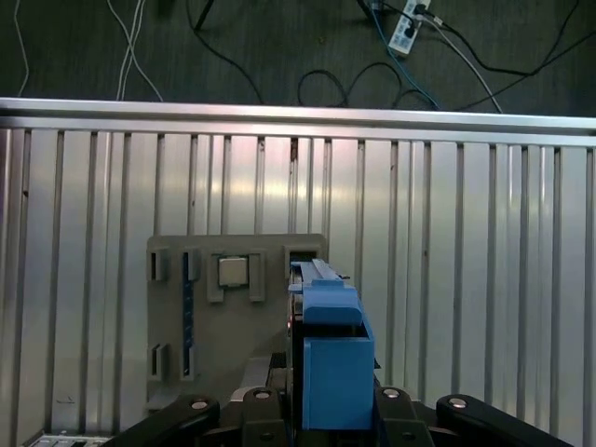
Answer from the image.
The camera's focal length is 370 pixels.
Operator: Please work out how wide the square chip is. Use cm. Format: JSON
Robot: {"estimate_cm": 3.3}
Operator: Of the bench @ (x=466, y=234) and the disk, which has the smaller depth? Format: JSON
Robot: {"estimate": "disk"}
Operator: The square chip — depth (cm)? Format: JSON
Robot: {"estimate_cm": 41.9}
